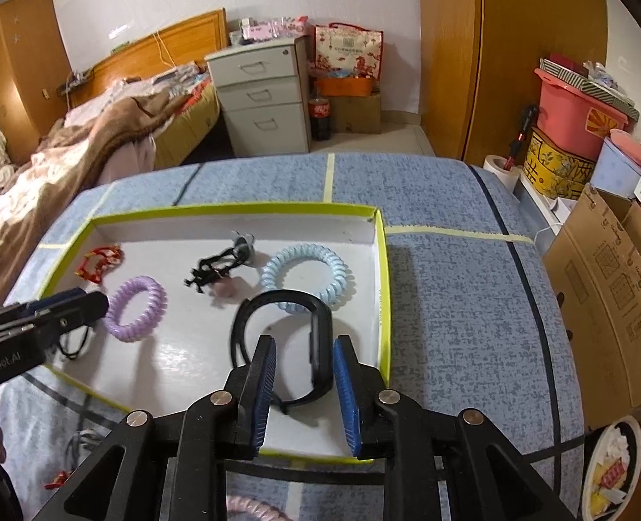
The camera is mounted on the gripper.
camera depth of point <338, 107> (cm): 128.6
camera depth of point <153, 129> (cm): 77.9
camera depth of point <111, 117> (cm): 62.5
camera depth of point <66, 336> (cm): 15.7
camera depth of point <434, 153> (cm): 123.2
